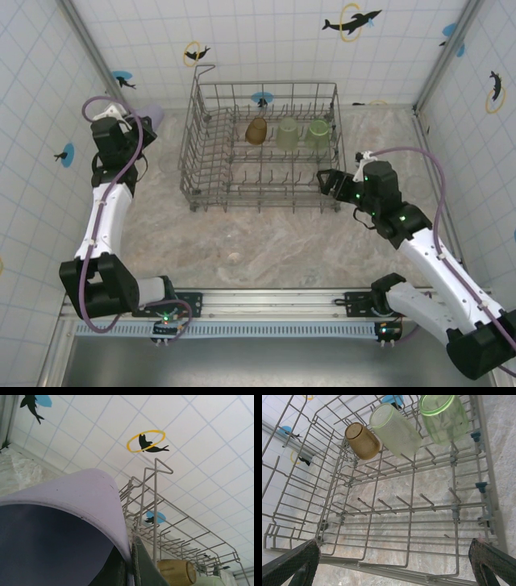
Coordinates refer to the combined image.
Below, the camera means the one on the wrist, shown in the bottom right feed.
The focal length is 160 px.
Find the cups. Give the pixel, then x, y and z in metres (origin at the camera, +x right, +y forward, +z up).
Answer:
(362, 440), at (-0.069, 0.376, 0.120)

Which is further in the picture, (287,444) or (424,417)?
(287,444)

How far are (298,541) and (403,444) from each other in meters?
0.53

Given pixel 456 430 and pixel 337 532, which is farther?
pixel 337 532

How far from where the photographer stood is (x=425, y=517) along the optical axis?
0.33 metres

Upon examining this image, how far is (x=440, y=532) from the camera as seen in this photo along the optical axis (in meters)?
0.30

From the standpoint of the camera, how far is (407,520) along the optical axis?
1.165 ft

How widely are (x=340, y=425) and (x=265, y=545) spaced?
50.8 centimetres

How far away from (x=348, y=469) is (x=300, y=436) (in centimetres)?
42.2

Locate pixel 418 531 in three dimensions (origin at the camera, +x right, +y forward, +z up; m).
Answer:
(0.059, 0.332, -0.086)

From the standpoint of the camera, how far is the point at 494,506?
0.656 feet

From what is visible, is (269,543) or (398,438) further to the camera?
(269,543)

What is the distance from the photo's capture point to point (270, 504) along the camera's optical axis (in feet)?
2.28

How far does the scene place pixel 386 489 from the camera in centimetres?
43.4

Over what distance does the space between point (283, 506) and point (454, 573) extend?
779mm

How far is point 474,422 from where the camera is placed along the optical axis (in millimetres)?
324

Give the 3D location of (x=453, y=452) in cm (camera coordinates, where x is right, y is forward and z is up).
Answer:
(12.9, 31.6, 7.8)

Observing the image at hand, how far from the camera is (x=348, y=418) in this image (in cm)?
62.2
